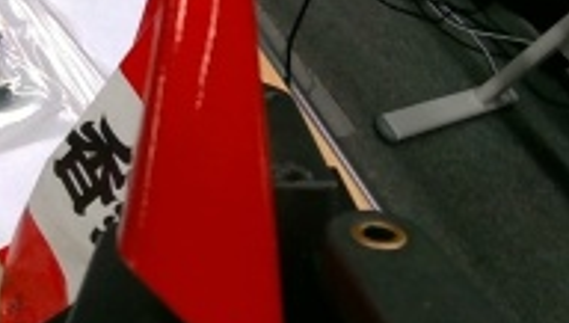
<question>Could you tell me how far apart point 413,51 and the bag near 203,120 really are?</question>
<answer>178.5 cm</answer>
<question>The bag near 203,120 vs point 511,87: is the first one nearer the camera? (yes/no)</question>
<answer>yes</answer>
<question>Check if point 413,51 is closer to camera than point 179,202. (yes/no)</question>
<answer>no</answer>
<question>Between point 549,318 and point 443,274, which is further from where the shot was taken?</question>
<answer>point 549,318</answer>
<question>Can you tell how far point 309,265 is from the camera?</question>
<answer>8.3 cm</answer>
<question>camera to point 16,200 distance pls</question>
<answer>31.3 cm</answer>
